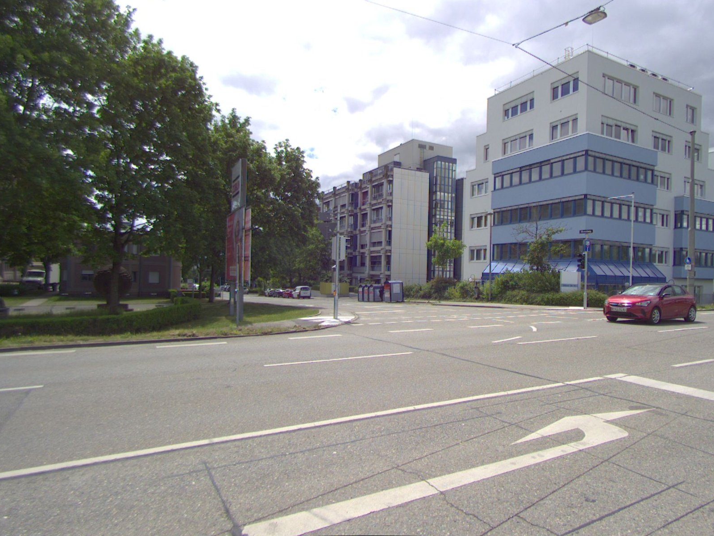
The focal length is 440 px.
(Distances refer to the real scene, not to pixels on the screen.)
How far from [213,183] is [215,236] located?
308 centimetres

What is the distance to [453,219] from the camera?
71236mm

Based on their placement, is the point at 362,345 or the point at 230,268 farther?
the point at 230,268

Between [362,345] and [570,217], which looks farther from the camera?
[570,217]

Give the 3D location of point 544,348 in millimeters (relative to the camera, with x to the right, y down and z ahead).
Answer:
(3949, 1626, 9132)

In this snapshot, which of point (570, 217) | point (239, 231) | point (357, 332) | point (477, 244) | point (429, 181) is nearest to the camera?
point (357, 332)

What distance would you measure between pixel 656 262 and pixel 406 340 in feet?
146

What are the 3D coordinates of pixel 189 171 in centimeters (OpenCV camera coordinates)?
(-861, -476, 2294)

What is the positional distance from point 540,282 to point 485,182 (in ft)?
71.8

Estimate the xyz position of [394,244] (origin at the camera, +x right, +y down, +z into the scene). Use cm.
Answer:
(554, -340, 6432)

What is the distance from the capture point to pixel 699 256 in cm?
4622

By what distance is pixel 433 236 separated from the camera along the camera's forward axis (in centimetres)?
4079

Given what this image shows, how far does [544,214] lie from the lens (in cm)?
4087

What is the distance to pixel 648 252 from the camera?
4153cm

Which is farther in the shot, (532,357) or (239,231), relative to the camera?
(239,231)

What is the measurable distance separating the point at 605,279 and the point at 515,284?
33.6ft

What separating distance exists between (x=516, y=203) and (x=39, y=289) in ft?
163

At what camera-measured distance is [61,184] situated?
15.6 m

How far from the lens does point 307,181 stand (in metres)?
29.2

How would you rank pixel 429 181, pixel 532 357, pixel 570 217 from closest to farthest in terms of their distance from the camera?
pixel 532 357 → pixel 570 217 → pixel 429 181

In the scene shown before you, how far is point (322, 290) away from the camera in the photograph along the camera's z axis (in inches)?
2626

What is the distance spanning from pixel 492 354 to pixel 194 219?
17.0 m

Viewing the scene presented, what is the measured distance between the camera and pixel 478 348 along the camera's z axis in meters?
9.06
